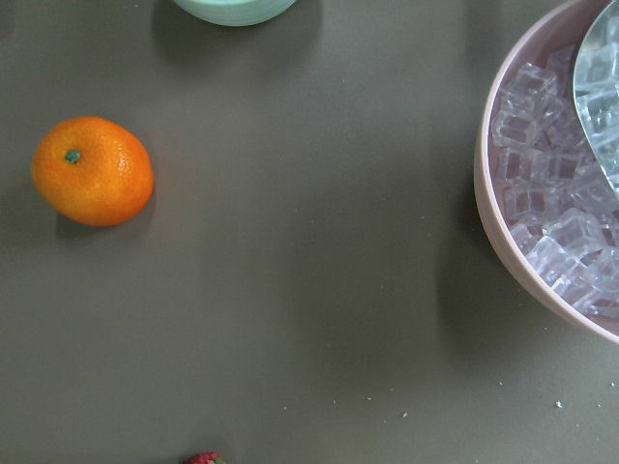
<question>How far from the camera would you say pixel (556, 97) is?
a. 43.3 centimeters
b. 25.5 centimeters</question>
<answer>b</answer>
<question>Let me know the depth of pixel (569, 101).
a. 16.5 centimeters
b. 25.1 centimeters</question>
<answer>b</answer>
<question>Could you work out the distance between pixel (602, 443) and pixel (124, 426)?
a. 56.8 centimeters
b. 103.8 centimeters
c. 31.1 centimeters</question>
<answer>c</answer>
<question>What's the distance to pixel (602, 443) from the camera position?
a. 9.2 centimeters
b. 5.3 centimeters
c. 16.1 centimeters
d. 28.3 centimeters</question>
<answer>d</answer>
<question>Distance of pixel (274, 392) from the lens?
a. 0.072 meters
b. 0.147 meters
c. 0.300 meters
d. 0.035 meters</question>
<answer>c</answer>
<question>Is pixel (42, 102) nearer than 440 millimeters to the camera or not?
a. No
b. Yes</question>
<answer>b</answer>
